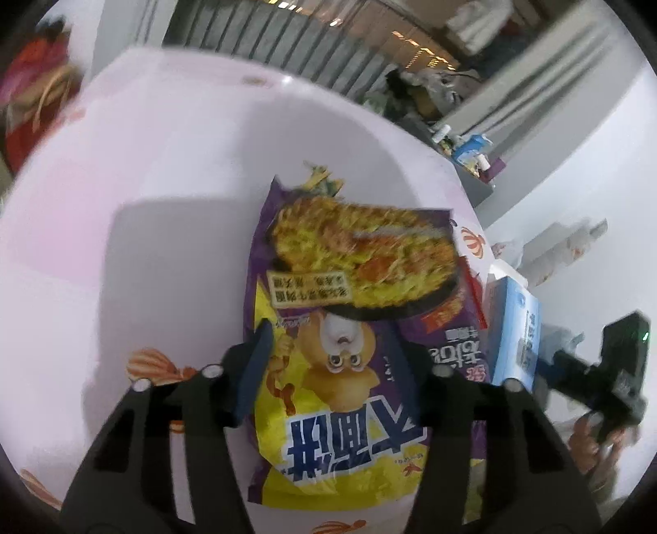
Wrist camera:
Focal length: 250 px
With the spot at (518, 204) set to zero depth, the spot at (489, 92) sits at -22.4 cm.
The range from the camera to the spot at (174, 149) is 17.3 cm.
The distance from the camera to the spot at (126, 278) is 11.1 cm.
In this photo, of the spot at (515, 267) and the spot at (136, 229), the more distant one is the spot at (515, 267).
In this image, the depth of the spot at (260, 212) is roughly 18.4 cm.
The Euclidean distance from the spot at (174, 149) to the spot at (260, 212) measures 10.2 cm.
